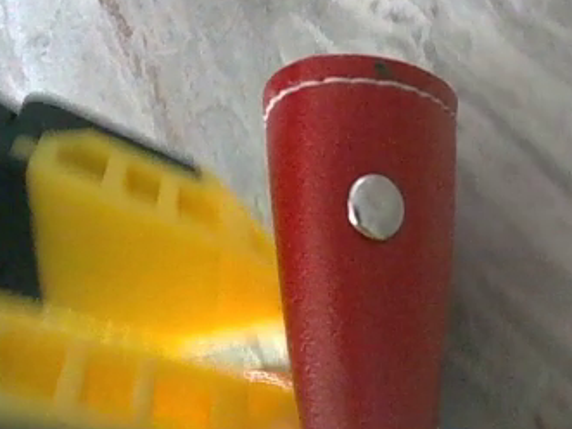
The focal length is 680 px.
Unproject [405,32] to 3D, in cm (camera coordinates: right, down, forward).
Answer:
(2.4, -3.6, 13.2)

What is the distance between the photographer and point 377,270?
0.239 feet

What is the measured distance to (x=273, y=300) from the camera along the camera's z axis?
0.492ft

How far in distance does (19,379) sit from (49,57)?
0.796 feet

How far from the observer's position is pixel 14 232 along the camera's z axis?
0.14m

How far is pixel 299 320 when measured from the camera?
0.07 m

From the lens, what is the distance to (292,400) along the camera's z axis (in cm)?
11.7

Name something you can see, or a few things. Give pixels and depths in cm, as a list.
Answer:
- card holder (362,274): 7.3 cm

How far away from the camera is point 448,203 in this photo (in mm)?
82

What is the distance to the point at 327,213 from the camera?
7.5 centimetres

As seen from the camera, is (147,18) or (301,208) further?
(147,18)

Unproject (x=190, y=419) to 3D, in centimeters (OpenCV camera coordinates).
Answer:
(-1.4, 3.1, 10.5)

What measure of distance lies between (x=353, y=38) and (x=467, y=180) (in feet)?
0.14

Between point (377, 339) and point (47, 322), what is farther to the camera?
point (47, 322)

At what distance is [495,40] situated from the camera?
4.49 inches

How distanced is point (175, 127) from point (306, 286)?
0.494ft

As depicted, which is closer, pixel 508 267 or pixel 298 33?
pixel 508 267

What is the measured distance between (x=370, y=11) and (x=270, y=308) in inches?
2.66
